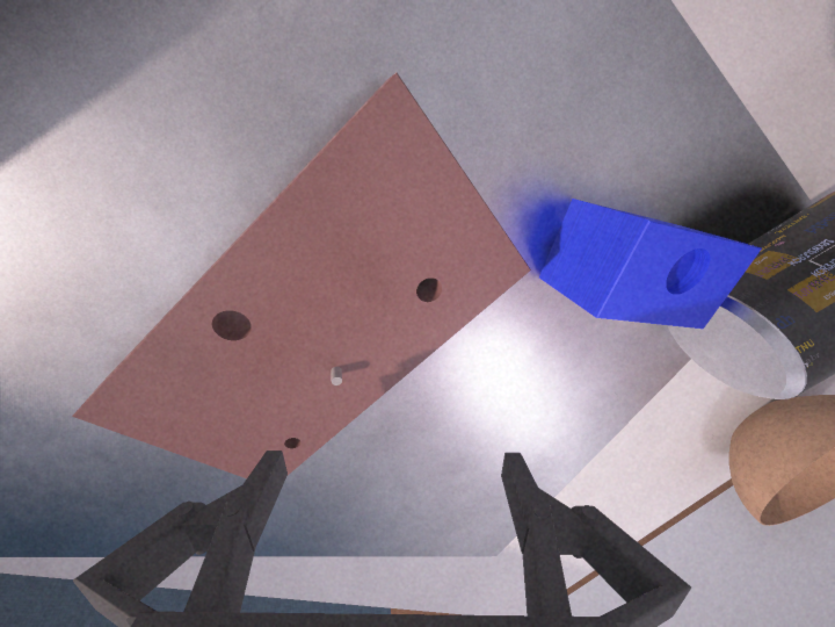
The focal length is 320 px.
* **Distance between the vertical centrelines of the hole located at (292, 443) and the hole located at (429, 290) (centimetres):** 10.6
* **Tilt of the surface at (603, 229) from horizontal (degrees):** 90
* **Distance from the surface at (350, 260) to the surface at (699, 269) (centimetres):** 15.2
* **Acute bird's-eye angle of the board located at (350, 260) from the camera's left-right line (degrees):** 40
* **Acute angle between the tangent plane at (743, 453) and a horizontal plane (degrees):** 51
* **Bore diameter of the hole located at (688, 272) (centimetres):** 2.1
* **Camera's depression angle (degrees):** 57
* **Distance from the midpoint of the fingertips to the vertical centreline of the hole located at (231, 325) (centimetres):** 7.4
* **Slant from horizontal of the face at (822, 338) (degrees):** 30
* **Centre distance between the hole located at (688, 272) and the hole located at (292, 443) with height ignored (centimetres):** 19.9
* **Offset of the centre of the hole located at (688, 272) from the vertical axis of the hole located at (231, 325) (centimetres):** 18.9
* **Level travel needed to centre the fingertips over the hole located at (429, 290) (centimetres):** 6.0
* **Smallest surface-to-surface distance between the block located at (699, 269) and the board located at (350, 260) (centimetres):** 2.2
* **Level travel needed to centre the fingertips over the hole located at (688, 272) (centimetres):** 14.7
